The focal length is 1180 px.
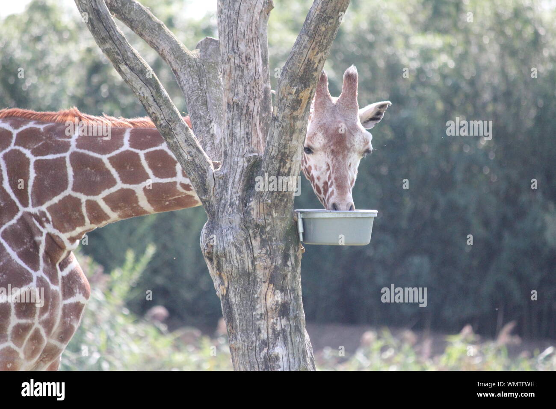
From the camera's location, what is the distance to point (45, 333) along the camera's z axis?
22.2 ft

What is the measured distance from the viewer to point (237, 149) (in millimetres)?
5285

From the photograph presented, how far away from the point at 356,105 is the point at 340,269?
13.3 m

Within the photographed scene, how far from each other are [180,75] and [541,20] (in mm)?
12294

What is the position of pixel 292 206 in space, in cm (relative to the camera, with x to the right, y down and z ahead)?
(6, 1, 519)

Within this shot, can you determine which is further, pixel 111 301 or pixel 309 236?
pixel 111 301

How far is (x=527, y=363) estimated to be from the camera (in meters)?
12.0

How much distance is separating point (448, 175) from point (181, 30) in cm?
602

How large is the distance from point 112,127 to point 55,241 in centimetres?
79

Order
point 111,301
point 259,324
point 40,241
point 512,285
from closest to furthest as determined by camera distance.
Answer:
point 259,324, point 40,241, point 111,301, point 512,285

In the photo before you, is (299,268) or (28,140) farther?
(28,140)

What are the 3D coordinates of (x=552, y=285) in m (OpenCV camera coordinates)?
(3.99, 1.17, 17.17)

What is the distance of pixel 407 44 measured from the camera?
2044 centimetres

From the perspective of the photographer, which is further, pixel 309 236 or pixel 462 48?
pixel 462 48

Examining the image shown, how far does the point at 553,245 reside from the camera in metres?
16.5

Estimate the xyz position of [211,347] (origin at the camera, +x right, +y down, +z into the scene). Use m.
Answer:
(-0.63, 1.36, 11.23)

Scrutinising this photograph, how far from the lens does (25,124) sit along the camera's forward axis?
7.08 m

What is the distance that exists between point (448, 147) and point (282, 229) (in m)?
13.9

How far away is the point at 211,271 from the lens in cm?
541

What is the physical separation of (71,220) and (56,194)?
7.2 inches

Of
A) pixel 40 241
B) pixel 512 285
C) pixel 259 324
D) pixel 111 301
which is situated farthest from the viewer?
pixel 512 285

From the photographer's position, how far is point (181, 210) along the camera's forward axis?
19.4 metres

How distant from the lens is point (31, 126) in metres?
7.07
